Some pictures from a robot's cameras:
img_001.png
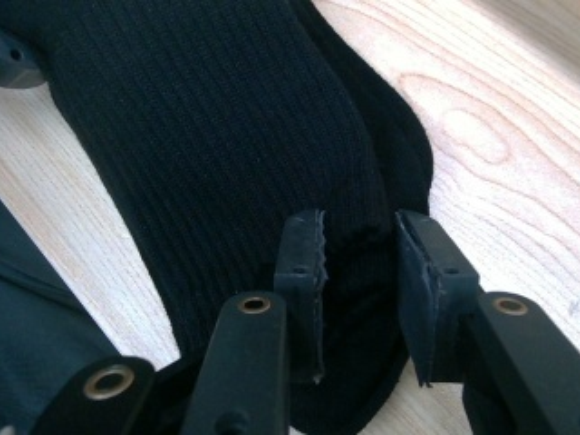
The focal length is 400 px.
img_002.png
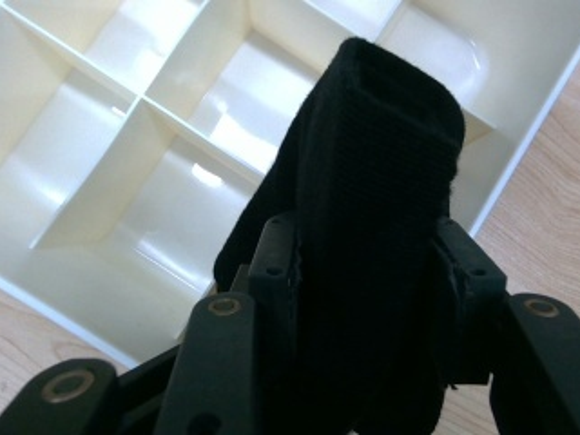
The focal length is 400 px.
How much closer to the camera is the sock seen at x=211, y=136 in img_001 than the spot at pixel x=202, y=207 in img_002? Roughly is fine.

8 cm

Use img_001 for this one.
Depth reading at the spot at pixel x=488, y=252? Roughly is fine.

11 cm

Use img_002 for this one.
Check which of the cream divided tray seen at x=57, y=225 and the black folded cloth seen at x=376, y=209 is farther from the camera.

The cream divided tray

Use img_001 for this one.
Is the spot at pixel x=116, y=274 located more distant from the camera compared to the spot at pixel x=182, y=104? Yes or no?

Yes

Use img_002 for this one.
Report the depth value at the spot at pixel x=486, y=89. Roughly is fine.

19 cm

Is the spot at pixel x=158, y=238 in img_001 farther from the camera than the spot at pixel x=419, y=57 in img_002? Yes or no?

No

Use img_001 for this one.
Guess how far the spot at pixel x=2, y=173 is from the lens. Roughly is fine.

16 cm

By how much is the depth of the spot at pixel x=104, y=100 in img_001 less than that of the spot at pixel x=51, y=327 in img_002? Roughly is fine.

8 cm

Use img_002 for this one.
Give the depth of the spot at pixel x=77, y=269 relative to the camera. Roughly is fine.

15 cm

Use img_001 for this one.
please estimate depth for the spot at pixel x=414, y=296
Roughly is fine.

8 cm

